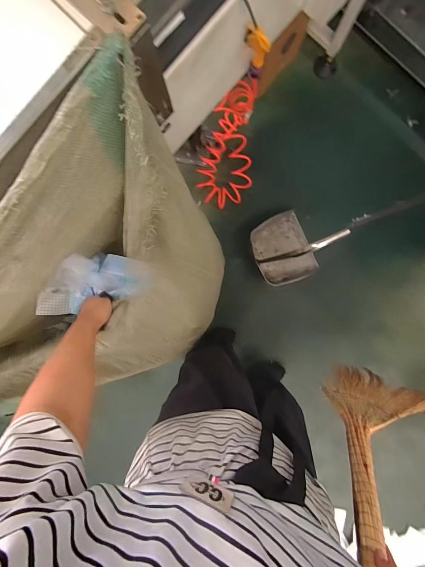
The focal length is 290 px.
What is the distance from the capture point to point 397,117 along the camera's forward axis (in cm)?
128.7

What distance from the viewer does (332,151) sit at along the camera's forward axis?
1.54 metres

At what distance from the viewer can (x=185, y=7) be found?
18.99 inches

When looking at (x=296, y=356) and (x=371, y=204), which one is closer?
(x=296, y=356)

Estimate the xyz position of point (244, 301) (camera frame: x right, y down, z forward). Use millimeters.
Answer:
(145, 84, 1308)

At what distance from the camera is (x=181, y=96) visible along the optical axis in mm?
569

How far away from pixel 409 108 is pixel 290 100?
1.705 feet

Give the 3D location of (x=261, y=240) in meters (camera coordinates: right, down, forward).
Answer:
(0.218, -0.189, 1.276)

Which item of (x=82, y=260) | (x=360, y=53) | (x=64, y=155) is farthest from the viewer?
(x=360, y=53)

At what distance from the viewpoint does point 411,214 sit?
4.120 ft

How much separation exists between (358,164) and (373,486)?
4.667 feet

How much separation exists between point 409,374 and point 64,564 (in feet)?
4.98

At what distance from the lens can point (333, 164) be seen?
1.56m

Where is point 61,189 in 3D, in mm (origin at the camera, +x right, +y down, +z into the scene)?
(-233, -144, 443)

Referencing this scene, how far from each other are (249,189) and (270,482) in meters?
1.12

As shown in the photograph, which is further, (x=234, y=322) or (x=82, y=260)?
(x=234, y=322)

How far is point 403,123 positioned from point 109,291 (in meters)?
1.45

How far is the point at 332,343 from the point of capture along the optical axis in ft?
4.25

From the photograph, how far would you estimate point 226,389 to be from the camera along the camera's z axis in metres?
0.58

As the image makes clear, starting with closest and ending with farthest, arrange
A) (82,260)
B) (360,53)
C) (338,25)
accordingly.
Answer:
1. (82,260)
2. (338,25)
3. (360,53)

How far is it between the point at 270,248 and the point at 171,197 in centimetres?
79.6

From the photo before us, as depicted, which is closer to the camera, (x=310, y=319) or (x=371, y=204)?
(x=310, y=319)

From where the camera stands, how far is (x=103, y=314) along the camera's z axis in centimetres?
56.3
